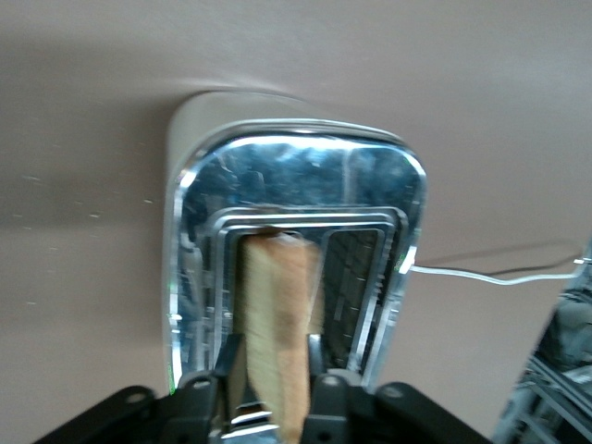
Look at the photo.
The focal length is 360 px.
Of the bread at column 277, row 314 and the spot at column 452, row 217, nearest the camera position is the bread at column 277, row 314.
In camera coordinates, the spot at column 295, row 205 has a depth of 0.181 m.
Of the spot at column 487, row 383 and the spot at column 15, row 120, the camera is farther from the spot at column 487, row 383.
